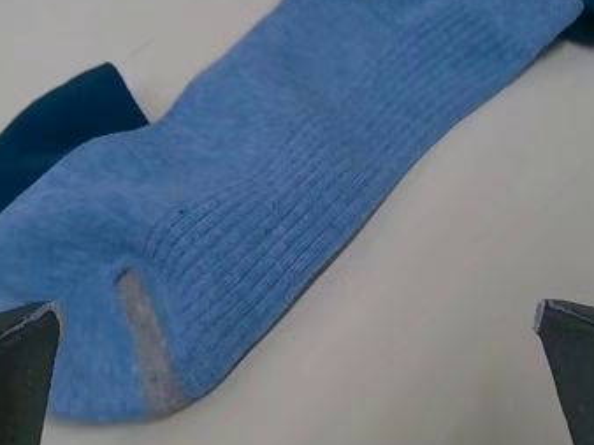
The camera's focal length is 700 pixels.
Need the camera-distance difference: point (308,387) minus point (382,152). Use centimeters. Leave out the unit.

-4.8

